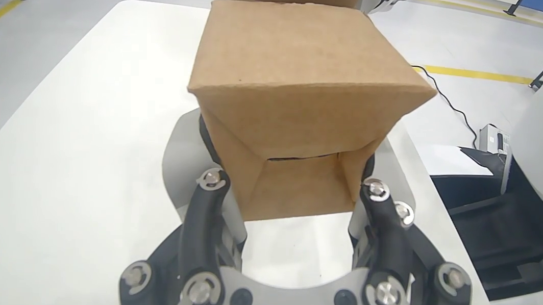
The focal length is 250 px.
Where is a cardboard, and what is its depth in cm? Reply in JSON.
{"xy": [300, 88], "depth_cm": 7.2}
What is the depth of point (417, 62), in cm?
183.0
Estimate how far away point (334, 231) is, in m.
0.284
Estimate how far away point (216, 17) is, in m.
0.099
